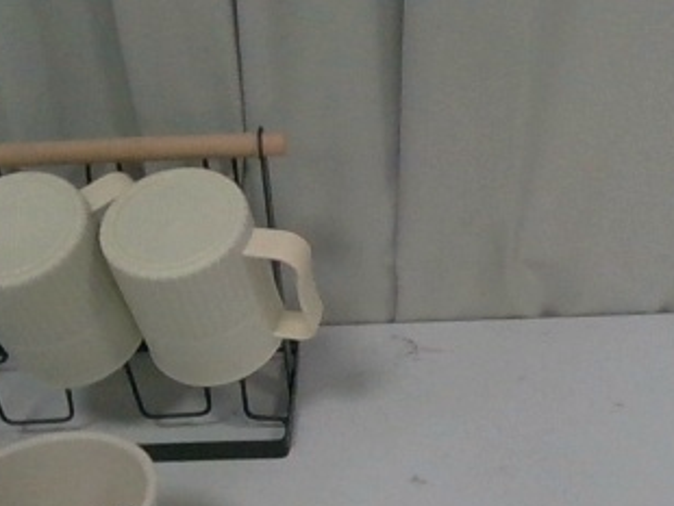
How far off is the spot at (38,441) from whoever took this picture? A rough figure will do.
Roughly 38 cm
Estimate the distance between the camera and the spot at (105,474). A rough figure will do.
Roughly 39 cm
What is the distance between the camera and the spot at (290,320)? A rough figure will do.
Roughly 47 cm
Tell me the distance between the spot at (5,7) and the spot at (38,441). A rough figure will do.
Roughly 25 cm
which is nearer, the spot at (5,7) or the spot at (442,211)
The spot at (5,7)
What's the distance to the spot at (164,35) from the camera position? A rough figure will do.
Roughly 50 cm
